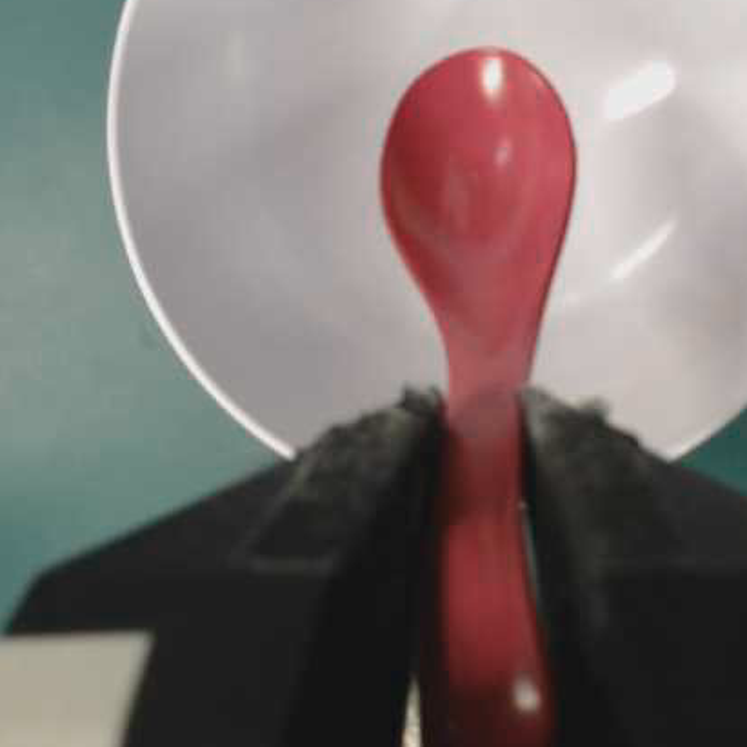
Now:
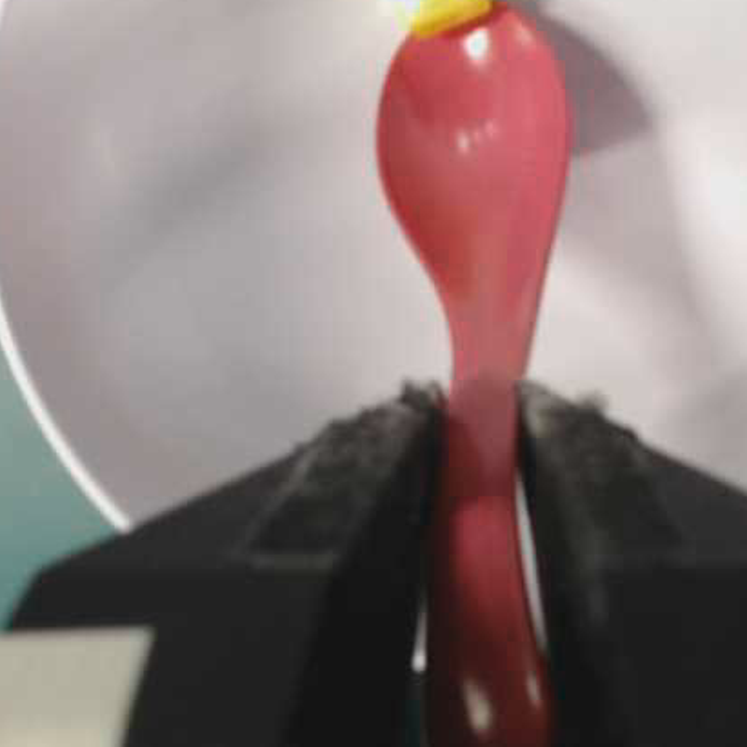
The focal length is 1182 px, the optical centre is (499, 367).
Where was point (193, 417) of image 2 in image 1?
[284, 270]
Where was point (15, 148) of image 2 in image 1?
[156, 26]
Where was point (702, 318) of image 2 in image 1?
[725, 208]
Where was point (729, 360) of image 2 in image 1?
out of view
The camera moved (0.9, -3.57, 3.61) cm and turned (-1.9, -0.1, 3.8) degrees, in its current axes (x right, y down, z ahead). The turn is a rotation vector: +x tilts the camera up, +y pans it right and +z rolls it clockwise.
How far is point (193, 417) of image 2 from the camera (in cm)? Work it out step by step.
In image 1: (284, 270)
Lens distortion: small
Corrected for the turn = (284, 270) rotated by (1.9, 0.1, -3.8) degrees = (278, 245)
Shift in y = 245 - 417 = -172 px
Pixels from centre = 245 - 367 = -122 px
Depth = (focal length * move down - pixels from centre * move ahead) / shift = (1182 * (-3.57) - (-122) * 3.61) / (-172) = (-4219.74 - (-440.42)) / (-172) = -3779.32 / (-172) = 22.0 cm
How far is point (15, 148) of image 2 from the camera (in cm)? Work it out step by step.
In image 1: (156, 26)
Lens distortion: small
Corrected for the turn = (156, 26) rotated by (1.9, 0.1, -3.8) degrees = (132, 7)
Shift in y = 7 - 148 = -141 px
Pixels from centre = 7 - 367 = -360 px
Depth = (focal length * move down - pixels from centre * move ahead) / shift = (1182 * (-3.57) - (-360) * 3.61) / (-141) = (-4219.74 - (-1299.6)) / (-141) = -2920.14 / (-141) = 20.7 cm
